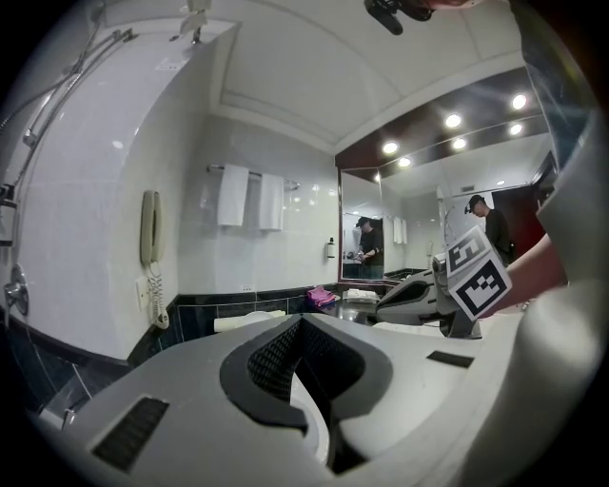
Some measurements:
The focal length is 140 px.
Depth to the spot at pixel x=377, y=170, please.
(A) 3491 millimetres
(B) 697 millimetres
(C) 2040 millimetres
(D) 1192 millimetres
D
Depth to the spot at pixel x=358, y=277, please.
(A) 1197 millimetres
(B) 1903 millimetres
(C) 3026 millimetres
A
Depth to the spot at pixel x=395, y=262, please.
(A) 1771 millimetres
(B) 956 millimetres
A
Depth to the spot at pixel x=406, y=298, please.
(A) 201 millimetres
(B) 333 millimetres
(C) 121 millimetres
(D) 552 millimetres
A
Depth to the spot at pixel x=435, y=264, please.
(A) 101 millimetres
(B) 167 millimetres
B
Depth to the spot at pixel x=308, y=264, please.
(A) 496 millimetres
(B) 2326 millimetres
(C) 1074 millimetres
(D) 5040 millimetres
C
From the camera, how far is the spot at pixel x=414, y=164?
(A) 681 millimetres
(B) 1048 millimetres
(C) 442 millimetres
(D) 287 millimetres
B
